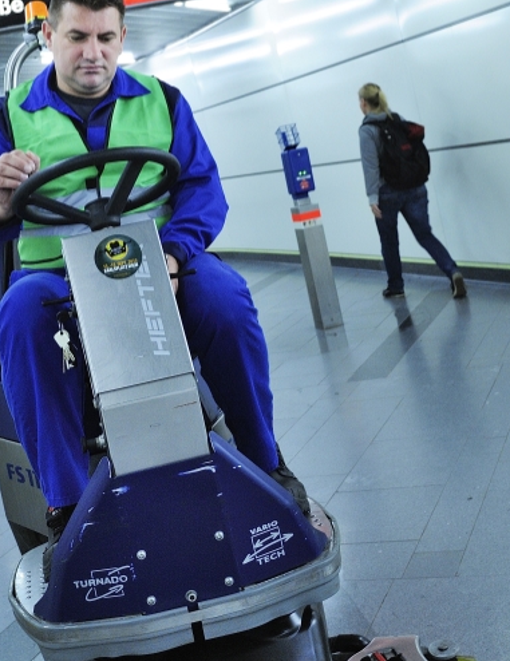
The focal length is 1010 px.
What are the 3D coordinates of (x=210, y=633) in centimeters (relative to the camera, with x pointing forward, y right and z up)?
(206, -9, -62)

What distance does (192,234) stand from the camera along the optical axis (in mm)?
2600

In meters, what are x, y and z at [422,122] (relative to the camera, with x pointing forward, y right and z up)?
(9.33, 1.52, 1.90)

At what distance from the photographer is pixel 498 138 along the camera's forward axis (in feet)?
26.8

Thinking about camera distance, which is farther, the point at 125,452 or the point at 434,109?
the point at 434,109

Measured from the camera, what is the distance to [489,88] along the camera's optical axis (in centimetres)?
813

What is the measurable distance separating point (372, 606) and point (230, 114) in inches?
461

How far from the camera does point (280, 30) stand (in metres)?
11.9

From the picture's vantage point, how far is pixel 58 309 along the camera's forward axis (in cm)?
240

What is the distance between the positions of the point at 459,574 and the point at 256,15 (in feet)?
34.5

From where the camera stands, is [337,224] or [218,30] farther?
[218,30]

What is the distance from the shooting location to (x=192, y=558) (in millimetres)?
2077

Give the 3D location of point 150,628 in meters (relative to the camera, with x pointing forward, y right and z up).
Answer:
(2.04, -0.21, -0.60)

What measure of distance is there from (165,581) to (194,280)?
78 centimetres

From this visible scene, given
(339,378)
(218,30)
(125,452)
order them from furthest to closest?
(218,30) > (339,378) > (125,452)

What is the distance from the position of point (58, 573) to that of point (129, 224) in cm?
76

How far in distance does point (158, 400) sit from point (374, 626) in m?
1.23

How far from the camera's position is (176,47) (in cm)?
1567

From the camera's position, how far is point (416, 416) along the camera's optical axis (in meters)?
5.09

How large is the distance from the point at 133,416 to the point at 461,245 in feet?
24.4

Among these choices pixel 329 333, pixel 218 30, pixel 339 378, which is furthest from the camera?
pixel 218 30

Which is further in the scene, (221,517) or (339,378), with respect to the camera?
(339,378)

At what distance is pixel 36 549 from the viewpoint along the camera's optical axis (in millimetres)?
2766
